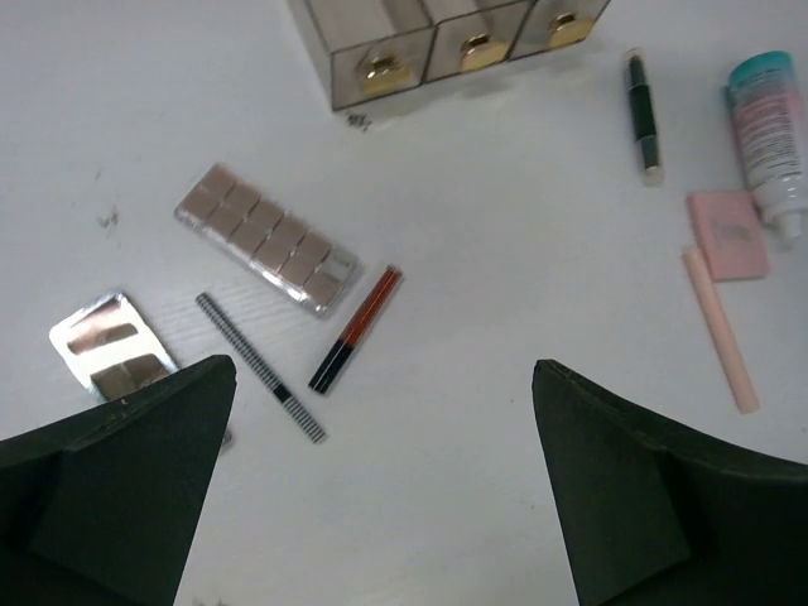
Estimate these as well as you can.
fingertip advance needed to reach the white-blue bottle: 0.28 meters
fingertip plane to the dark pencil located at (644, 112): 0.31 meters
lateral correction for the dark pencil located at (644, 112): Right 0.21 meters
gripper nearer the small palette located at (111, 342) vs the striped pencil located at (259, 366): The striped pencil
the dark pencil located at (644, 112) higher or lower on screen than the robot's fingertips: Higher
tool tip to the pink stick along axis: 0.15 meters
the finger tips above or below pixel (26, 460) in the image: Above
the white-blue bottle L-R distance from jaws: Right 0.30 meters
